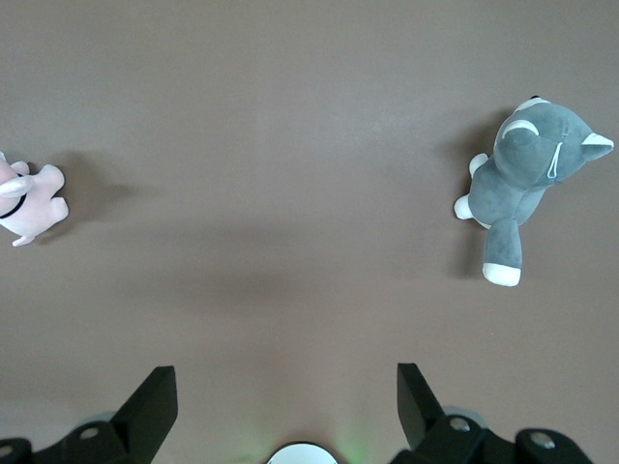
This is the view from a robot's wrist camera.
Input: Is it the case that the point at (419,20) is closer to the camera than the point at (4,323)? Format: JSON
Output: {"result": true}
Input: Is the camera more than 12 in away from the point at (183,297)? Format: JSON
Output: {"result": true}
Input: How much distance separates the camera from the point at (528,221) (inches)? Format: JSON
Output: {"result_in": 25.1}
